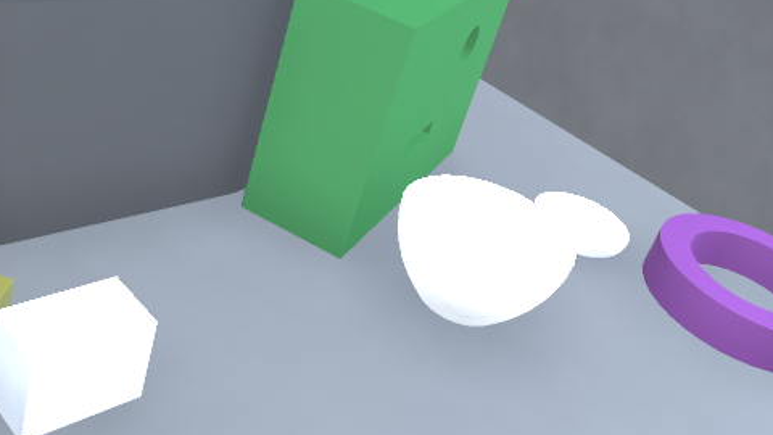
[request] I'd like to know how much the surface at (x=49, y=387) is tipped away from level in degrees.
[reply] 90°
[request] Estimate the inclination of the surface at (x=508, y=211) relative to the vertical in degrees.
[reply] 13°
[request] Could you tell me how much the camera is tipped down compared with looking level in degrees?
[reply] 31°
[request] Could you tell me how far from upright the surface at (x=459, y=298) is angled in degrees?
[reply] 24°
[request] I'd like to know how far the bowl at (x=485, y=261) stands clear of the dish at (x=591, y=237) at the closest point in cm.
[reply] 5.2cm
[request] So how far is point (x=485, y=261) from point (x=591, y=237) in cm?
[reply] 9.6cm
